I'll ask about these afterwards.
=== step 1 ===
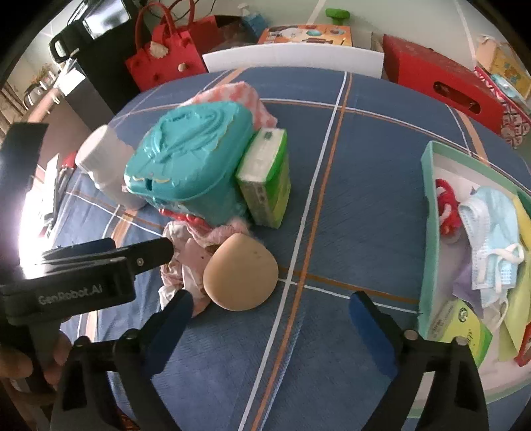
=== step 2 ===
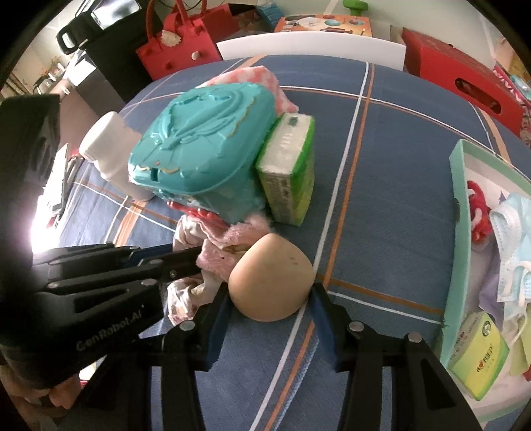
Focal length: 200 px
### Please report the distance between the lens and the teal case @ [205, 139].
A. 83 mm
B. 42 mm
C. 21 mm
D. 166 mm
A. 83 mm

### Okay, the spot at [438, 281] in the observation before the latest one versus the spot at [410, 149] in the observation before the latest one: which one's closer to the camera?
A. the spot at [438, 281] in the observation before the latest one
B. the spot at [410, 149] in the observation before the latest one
A. the spot at [438, 281] in the observation before the latest one

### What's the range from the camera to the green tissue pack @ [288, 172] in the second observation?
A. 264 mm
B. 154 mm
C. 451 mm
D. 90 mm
D. 90 mm

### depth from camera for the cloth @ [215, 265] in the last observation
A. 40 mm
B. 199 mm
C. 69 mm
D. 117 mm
D. 117 mm

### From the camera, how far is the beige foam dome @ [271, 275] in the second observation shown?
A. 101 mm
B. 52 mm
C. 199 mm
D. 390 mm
A. 101 mm

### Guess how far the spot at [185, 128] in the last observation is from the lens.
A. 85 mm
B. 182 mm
A. 85 mm

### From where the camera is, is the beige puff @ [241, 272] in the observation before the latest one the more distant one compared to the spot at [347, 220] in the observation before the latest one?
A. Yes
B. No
B. No

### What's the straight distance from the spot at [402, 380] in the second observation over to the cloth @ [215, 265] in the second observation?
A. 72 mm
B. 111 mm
B. 111 mm

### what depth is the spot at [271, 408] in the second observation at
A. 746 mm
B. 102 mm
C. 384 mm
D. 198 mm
B. 102 mm

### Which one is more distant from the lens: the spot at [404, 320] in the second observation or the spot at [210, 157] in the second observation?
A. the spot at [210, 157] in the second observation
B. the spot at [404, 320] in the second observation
B. the spot at [404, 320] in the second observation

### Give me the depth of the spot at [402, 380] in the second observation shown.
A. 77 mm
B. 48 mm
B. 48 mm

